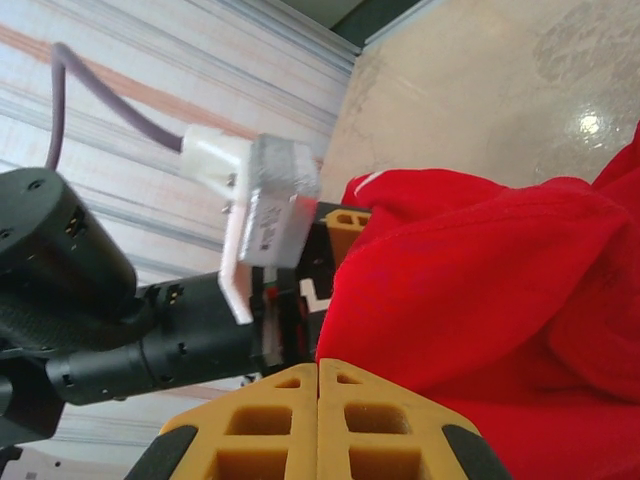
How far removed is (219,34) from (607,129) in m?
0.680

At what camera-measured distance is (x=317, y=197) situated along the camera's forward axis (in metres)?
0.146

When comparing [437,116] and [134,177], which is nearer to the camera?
[437,116]

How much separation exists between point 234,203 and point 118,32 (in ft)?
2.347

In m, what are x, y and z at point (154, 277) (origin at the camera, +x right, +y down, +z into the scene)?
(-0.310, 0.076, 0.746)

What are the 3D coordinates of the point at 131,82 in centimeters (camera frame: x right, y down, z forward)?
(-33.3, -27.8, 70.0)

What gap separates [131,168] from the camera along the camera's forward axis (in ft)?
2.340

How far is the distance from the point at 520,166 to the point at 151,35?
66.5 centimetres

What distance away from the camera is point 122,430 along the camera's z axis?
0.743 metres

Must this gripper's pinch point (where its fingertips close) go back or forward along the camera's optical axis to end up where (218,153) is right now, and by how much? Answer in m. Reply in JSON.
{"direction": "forward", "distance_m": 0.057}

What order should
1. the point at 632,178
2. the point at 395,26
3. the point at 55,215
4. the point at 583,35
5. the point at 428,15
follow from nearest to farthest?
the point at 55,215, the point at 632,178, the point at 583,35, the point at 428,15, the point at 395,26

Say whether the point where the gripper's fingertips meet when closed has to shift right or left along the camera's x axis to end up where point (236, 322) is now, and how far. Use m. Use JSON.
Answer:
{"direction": "left", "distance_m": 0.039}

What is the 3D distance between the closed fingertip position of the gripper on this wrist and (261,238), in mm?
71

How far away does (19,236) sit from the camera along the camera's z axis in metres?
0.134

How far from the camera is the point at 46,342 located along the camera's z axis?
0.157m

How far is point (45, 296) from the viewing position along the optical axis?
0.145 m

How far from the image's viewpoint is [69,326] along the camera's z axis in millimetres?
156

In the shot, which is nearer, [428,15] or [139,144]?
[428,15]

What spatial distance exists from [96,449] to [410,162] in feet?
2.476

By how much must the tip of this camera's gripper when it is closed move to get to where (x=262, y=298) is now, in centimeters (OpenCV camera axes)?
(-2.6, -0.6, 8.6)

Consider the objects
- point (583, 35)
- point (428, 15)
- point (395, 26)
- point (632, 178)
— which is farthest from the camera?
point (395, 26)

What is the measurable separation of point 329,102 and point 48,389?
0.769 meters

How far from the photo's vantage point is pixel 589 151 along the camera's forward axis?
0.309m

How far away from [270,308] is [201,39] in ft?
2.358

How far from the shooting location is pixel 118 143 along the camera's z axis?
2.302 feet

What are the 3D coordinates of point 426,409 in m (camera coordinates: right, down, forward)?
(0.019, 0.030, 0.069)

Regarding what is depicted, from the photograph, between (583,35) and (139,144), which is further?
(139,144)
